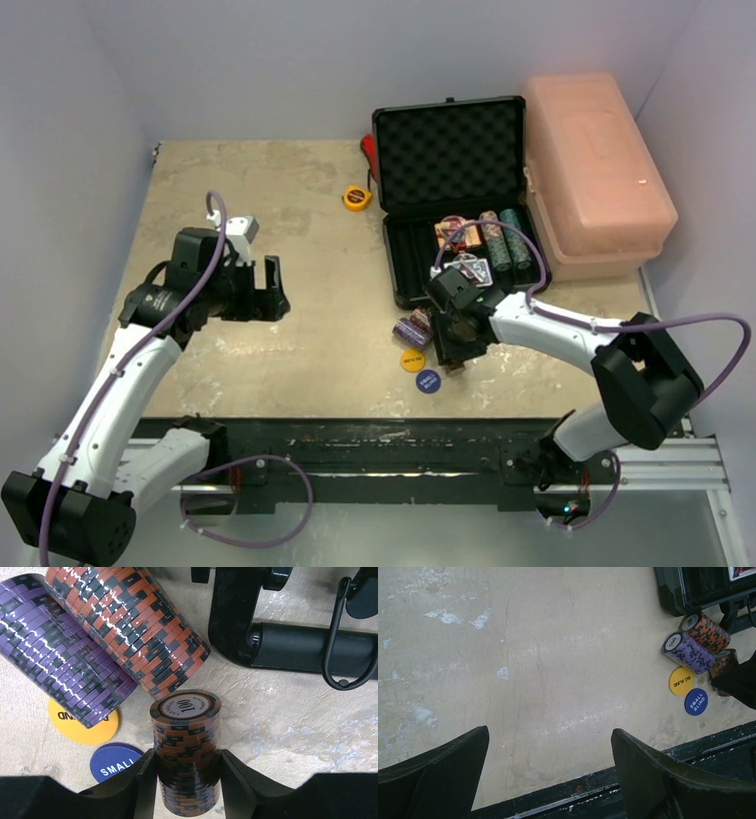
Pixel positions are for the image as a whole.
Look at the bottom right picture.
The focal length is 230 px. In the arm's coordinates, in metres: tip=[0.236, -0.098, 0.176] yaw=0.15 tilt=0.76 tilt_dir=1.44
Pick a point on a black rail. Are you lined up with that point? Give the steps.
Black rail: pixel (688, 750)
Going straight down, the gripper lands at: (522, 697)
Gap right in the image ≈ 0.295 m
Gap up in the image ≈ -0.104 m
Image right, in the arm's axes = (cos(yaw), sin(yaw)) = (cos(0.15), sin(0.15)) = (0.989, 0.149)
Image up, in the arm's axes = (-sin(yaw), cos(yaw)) = (-0.149, 0.989)
Move = gap right × image right + gap up × image up = 0.295 × (0.989, 0.149) + (-0.104) × (-0.149, 0.989) = (0.307, -0.059) m
Goal = tip + move = (0.236, -0.098) + (0.307, -0.059) = (0.543, -0.157) m
Length of the move = √(0.307² + (-0.059)²) = 0.313 m
Lined up (within 0.02 m)? 0.313 ≥ 0.02, so no
